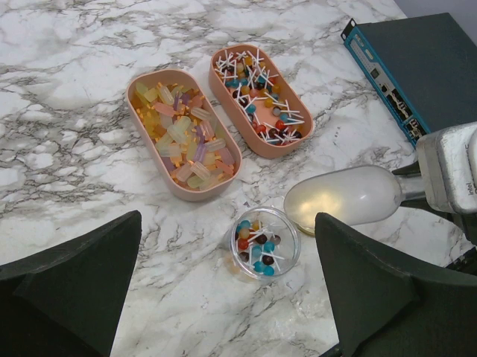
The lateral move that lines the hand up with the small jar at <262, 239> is 3 cm right.
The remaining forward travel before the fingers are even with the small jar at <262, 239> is 10 cm.
